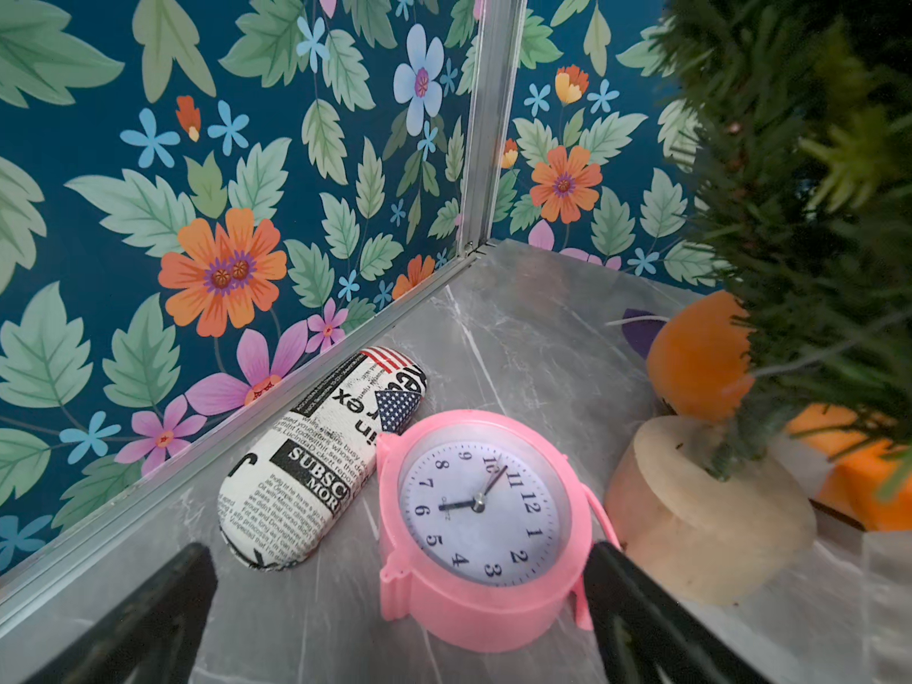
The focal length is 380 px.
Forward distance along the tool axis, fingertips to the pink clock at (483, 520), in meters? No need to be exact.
0.07m forward.

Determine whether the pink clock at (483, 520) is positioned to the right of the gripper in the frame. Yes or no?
yes

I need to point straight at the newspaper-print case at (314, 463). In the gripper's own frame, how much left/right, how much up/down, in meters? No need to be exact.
Shift 0.05m left and 0.06m down.

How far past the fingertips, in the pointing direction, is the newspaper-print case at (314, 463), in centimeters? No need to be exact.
10cm ahead.

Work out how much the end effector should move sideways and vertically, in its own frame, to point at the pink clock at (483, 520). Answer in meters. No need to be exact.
Move the gripper 0.04m right and 0.07m down.

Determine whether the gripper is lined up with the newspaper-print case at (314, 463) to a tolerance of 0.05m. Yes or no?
no

